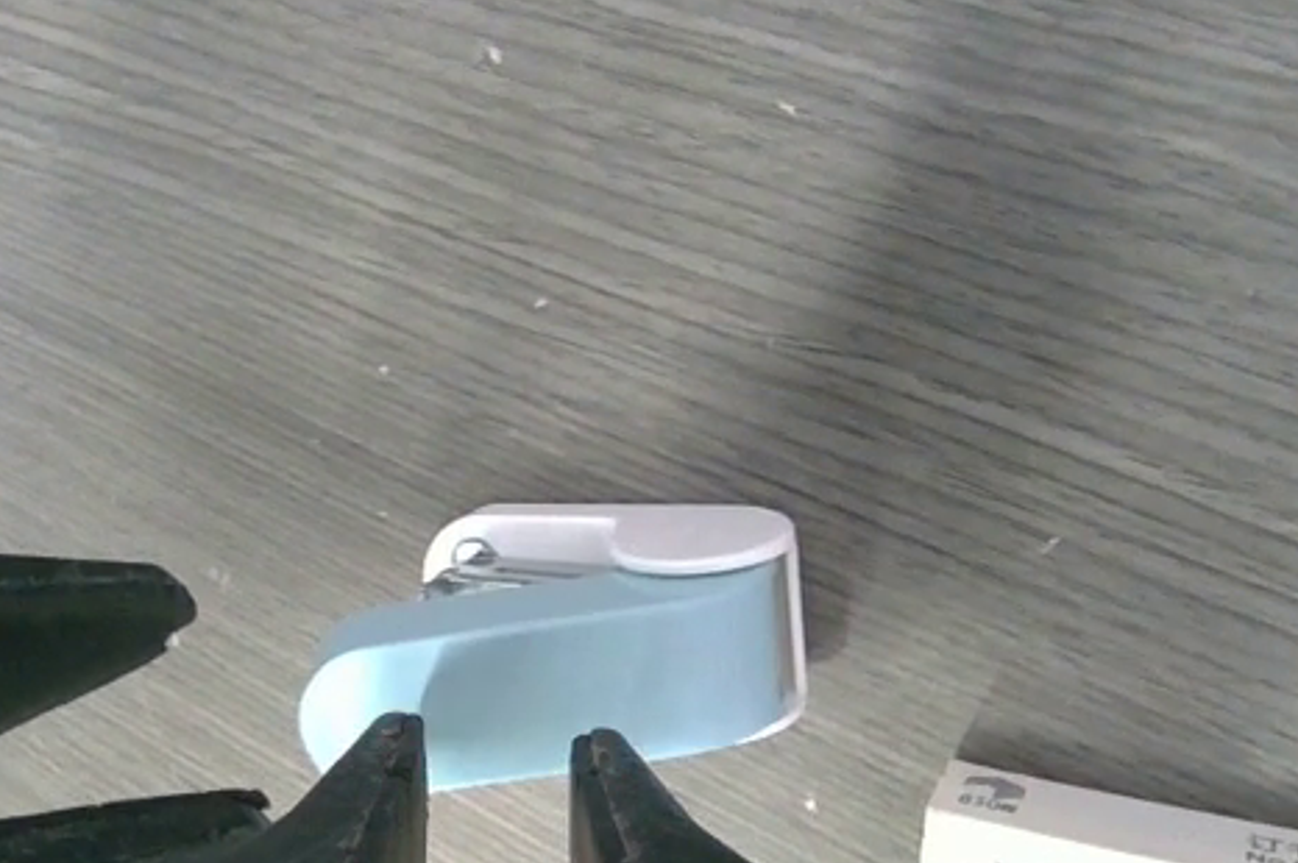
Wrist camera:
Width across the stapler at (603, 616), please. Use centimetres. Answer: Looks like 6.3 centimetres.
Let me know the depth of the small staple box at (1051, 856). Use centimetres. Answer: Roughly 15.4 centimetres.
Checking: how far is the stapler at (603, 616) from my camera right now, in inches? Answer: I'd estimate 6.0 inches.
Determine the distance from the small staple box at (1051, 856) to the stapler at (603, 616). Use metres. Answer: I get 0.066 metres.
